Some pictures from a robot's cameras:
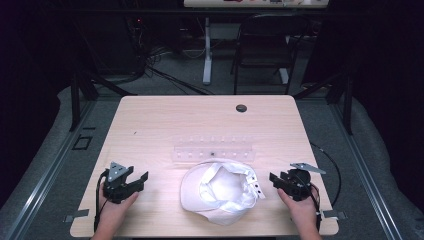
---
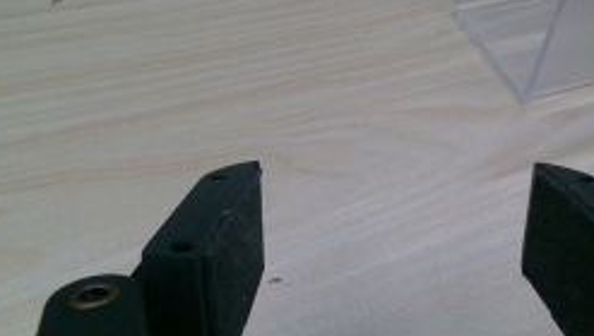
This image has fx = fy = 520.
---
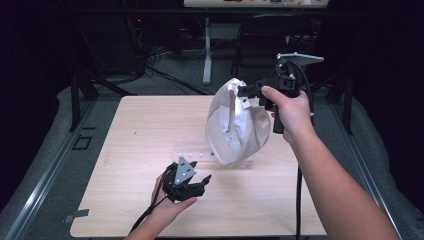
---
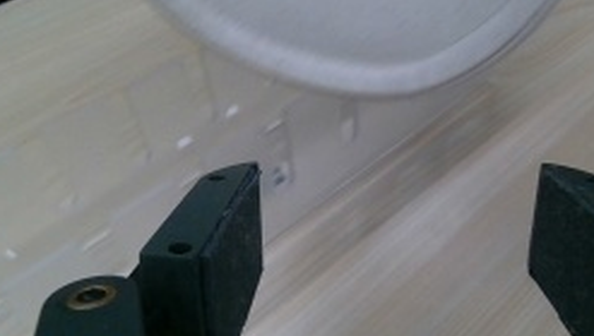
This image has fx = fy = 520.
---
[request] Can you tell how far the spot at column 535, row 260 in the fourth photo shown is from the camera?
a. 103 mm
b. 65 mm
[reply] a
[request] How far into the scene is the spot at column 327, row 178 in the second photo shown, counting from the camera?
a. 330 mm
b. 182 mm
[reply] b
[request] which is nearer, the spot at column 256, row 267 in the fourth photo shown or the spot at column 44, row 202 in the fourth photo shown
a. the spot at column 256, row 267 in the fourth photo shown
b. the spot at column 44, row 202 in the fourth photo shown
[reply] a
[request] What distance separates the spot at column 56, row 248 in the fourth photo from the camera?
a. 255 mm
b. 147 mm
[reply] a
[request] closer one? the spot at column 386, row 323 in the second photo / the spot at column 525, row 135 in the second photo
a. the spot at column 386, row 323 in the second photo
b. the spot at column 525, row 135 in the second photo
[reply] a
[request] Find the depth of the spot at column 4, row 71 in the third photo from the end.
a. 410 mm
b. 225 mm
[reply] b
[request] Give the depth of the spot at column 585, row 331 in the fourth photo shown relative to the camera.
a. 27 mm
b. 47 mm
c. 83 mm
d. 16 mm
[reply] c
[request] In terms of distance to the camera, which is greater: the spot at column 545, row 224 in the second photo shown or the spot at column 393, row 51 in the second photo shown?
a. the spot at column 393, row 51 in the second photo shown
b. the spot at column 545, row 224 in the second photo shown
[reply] a
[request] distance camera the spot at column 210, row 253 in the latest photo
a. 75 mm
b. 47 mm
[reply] a
